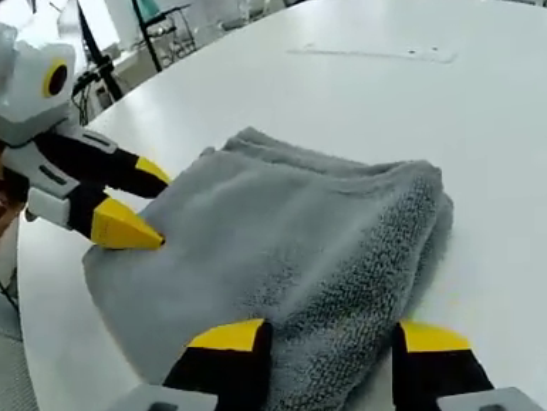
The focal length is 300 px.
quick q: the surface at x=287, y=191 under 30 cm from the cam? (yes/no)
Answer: yes
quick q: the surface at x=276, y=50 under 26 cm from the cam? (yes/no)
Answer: no
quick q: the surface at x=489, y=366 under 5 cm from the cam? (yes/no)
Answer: no
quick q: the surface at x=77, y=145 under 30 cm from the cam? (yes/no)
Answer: yes
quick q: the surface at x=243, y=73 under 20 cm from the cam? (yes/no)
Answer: no
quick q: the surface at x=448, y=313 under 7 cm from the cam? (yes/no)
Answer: no
